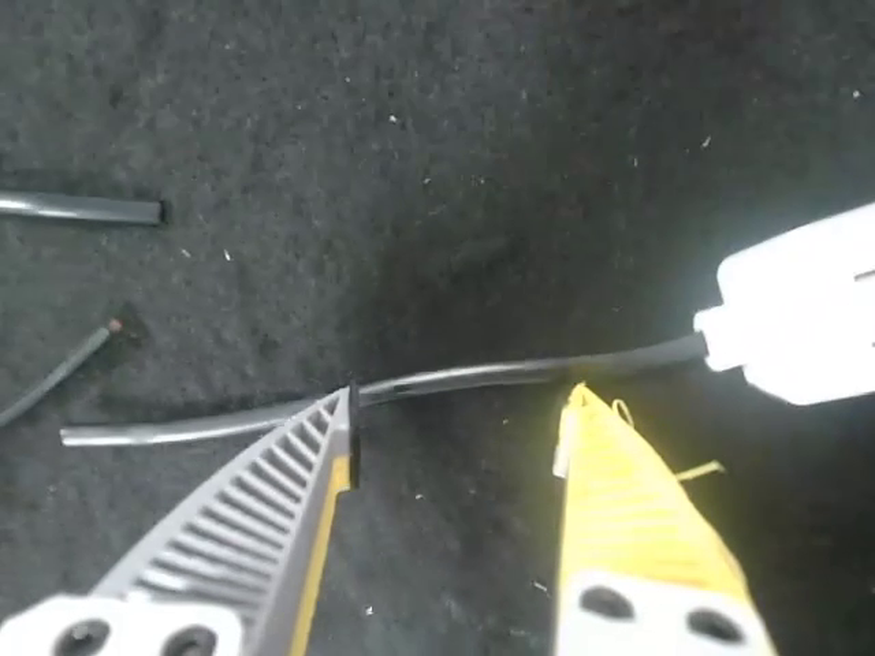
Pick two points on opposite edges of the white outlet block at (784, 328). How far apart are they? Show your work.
Real span ≈ 3.0 cm
Endpoints: (784, 233), (784, 399)
Span in pixels = 399 − 233 = 166 px
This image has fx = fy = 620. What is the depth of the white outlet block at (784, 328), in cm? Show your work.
Depth = focal length × real span ÷ span in pixels = 620 × 3.0 ÷ 166 = 11.2 cm
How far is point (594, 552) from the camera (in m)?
0.085
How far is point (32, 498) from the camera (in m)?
0.144
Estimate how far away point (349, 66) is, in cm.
13.0
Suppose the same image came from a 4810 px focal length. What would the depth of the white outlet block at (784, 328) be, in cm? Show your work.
Depth = focal length × real span ÷ span in pixels = 4810 × 3.0 ÷ 166 = 86.9 cm
